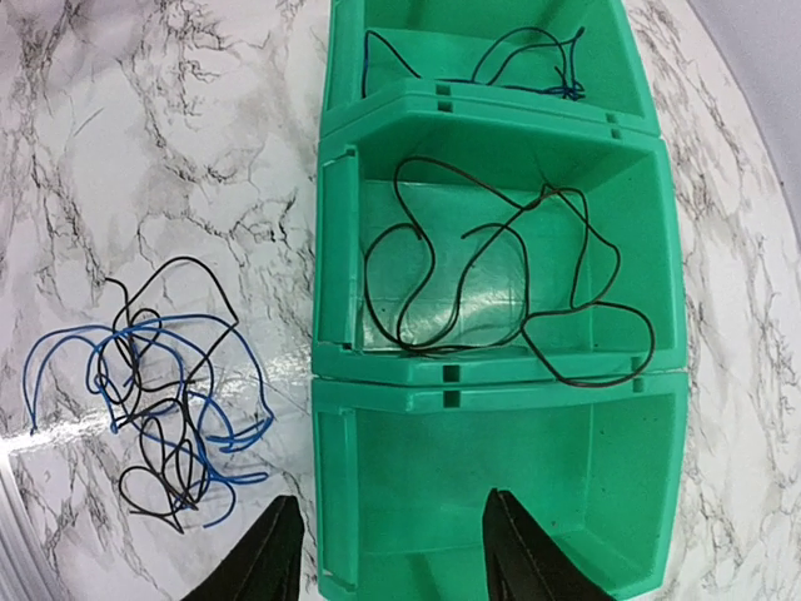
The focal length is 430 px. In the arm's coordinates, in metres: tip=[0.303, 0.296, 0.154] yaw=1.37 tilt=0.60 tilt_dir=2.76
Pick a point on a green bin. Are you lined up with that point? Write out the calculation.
Green bin: at (409, 460)
Going straight down, the gripper lands at: (362, 426)
Offset right in the picture ≈ 0.027 m
Offset up in the picture ≈ -0.020 m
Picture right, in the arm's axes = (cos(yaw), sin(yaw)) = (cos(1.37), sin(1.37)) = (0.199, 0.980)
Picture up, in the arm's axes = (-sin(yaw), cos(yaw)) = (-0.980, 0.199)
Move = offset right × picture right + offset up × picture up = 0.027 × (0.199, 0.980) + (-0.020) × (-0.980, 0.199) = (0.025, 0.022) m
New position = tip + move = (0.303, 0.296) + (0.025, 0.022) = (0.328, 0.318) m
Length of the move = √(0.025² + 0.022²) = 0.033 m
Lined up (within 0.02 m)? 0.033 ≥ 0.02, so no
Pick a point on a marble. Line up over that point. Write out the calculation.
Marble: at (159, 122)
Going straight down, the gripper lands at: (362, 426)
Offset right in the picture ≈ -0.135 m
Offset up in the picture ≈ 0.186 m
Picture right, in the arm's axes = (cos(yaw), sin(yaw)) = (cos(1.37), sin(1.37)) = (0.199, 0.980)
Picture up, in the arm's axes = (-sin(yaw), cos(yaw)) = (-0.980, 0.199)
Move = offset right × picture right + offset up × picture up = -0.135 × (0.199, 0.980) + 0.186 × (-0.980, 0.199) = (-0.209, -0.095) m
New position = tip + move = (0.303, 0.296) + (-0.209, -0.095) = (0.094, 0.201) m
Length of the move = √((-0.209)² + (-0.095)²) = 0.230 m
Lined up before the move (within 0.02 m)? 0.230 ≥ 0.02, so no
